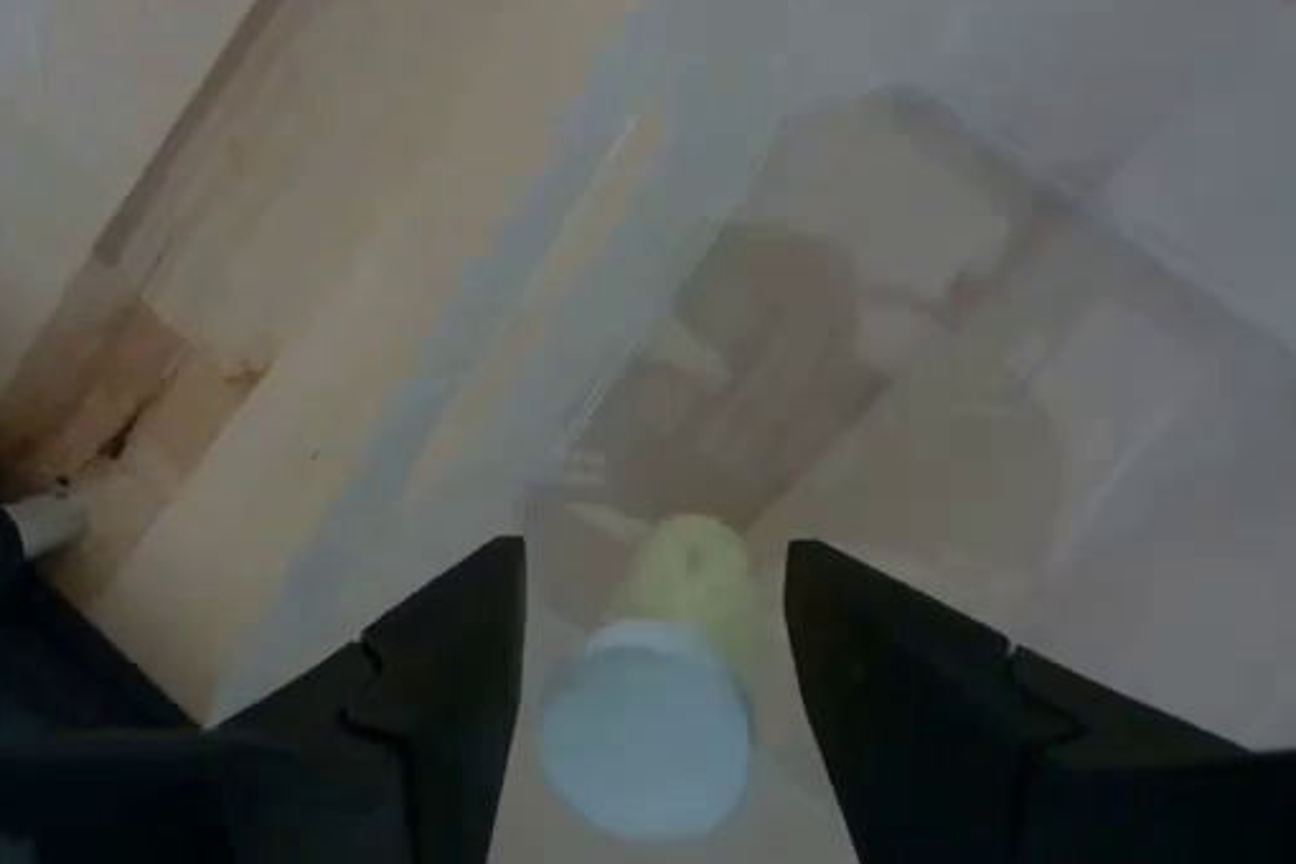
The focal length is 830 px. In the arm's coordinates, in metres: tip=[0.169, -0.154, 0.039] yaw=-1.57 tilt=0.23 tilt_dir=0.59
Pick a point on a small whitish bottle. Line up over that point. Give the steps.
Small whitish bottle: pixel (656, 672)
Going straight down, the gripper lands at: (667, 581)
Offset right in the image ≈ 0.000 m
Offset up in the image ≈ -0.005 m
Image right, in the arm's axes = (cos(yaw), sin(yaw)) = (cos(-1.57), sin(-1.57)) = (0.001, -1.000)
Image up, in the arm's axes = (-sin(yaw), cos(yaw)) = (1.000, 0.001)
Move = offset right × image right + offset up × image up = 0.000 × (0.001, -1.000) + (-0.005) × (1.000, 0.001) = (-0.005, 0.000) m
Target = tip + move = (0.169, -0.154) + (-0.005, 0.000) = (0.164, -0.154) m
Length of the move = √((-0.005)² + 0.000²) = 0.005 m
Lined up before the move (within 0.02 m)? 0.005 < 0.02, so yes
